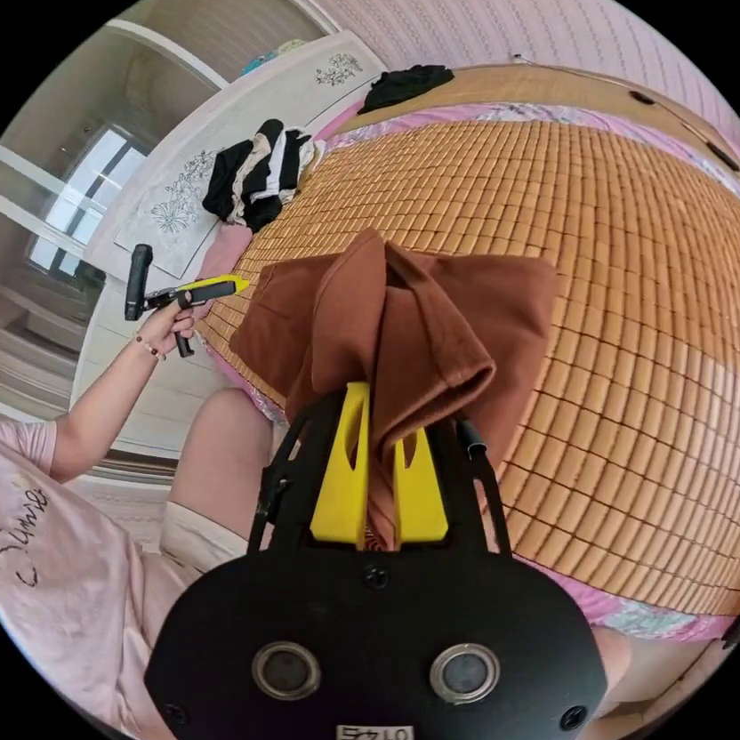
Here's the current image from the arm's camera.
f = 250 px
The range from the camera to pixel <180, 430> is 1.236m.
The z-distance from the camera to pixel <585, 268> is 0.244m.
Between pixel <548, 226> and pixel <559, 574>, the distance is 0.458m.
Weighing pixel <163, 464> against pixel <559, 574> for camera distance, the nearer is pixel <559, 574>.
